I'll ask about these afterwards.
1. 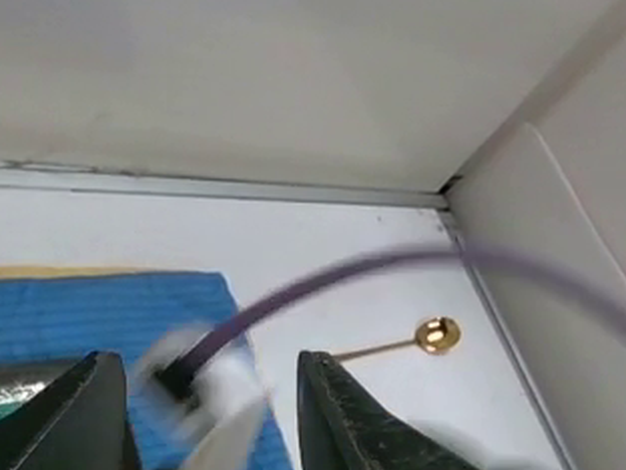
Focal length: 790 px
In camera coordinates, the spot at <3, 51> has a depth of 0.637 meters.
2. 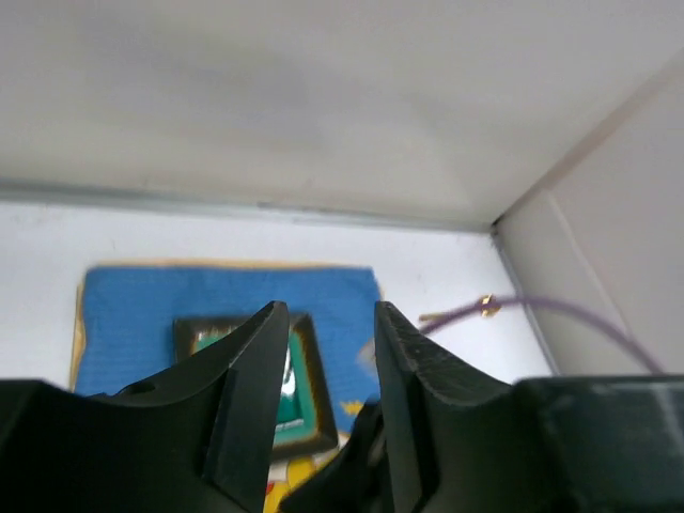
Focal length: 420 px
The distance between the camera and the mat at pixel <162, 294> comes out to 0.579 meters.
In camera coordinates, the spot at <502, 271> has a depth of 0.974 meters.
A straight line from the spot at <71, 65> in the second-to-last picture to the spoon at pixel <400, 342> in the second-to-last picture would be 0.460 meters long.
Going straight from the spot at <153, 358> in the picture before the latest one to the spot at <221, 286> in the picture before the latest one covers 0.486 meters.
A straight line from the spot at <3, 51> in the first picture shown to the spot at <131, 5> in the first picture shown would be 0.113 meters long.
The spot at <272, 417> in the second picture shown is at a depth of 0.123 meters.
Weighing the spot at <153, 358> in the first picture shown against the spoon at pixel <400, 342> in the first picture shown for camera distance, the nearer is the spot at <153, 358> in the first picture shown.
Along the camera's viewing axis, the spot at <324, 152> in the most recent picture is 0.693 meters out.
